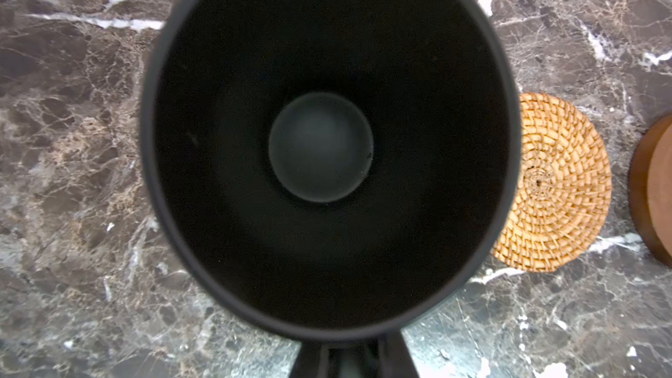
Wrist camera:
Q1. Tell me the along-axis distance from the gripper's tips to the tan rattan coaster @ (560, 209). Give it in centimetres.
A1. That'd be 8.9 centimetres.

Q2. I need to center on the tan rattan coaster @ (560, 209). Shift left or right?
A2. I'd say right.

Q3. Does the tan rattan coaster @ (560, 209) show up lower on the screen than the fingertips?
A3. No.

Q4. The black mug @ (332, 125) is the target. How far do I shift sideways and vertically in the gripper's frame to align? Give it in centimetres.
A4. Go 0.9 centimetres left and 3.2 centimetres up.

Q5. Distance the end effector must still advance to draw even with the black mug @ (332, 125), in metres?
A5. It's 0.086 metres.

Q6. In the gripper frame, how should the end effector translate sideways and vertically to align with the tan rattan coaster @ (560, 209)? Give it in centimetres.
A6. Shift 13.7 centimetres right and 2.3 centimetres down.

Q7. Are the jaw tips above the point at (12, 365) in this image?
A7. Yes.

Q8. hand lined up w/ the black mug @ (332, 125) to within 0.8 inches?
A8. No

